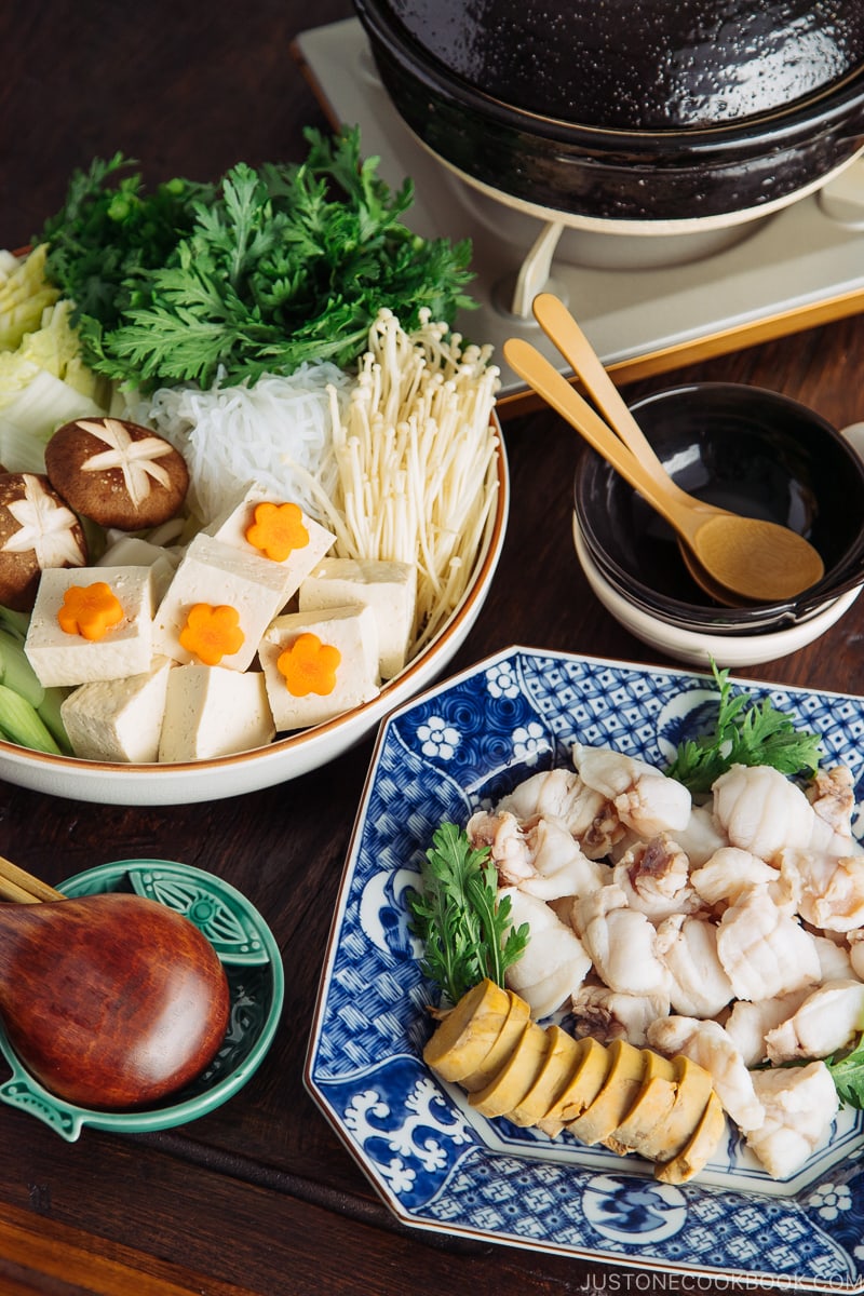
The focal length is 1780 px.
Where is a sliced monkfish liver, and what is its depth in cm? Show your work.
Pixel: (647, 1106)
Edges: (623, 1155), (667, 1057)
Size in the image = √((667 - 623)² + (1155 - 1057)²) = 107 px
Physical size ≈ 3.8 cm
Depth = focal length · physical size / size in the image = 1780 · 3.8 / 107 = 63.2 cm
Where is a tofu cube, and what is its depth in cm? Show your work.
Pixel: (219, 590)
Edges: (153, 639), (277, 563)
Size in the image = √((277 - 153)² + (639 - 563)²) = 145 px
Physical size ≈ 5.8 cm
Depth = focal length · physical size / size in the image = 1780 · 5.8 / 145 = 71.2 cm
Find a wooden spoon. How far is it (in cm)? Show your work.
Pixel: (693, 518)
Edges: (504, 352), (799, 591)
Size in the image = √((799 - 504)² + (591 - 352)²) = 380 px
Physical size ≈ 16.2 cm
Depth = focal length · physical size / size in the image = 1780 · 16.2 / 380 = 75.9 cm
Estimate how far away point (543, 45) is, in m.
0.71
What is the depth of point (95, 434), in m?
0.74
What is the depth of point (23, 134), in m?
0.97
